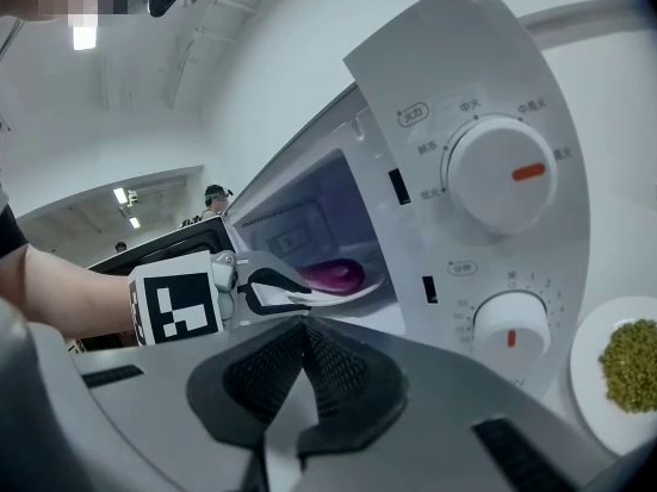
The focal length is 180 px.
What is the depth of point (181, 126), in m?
2.110
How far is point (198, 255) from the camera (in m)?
0.135
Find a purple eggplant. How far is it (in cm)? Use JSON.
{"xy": [342, 278], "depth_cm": 23.0}
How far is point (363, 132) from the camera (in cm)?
11.2
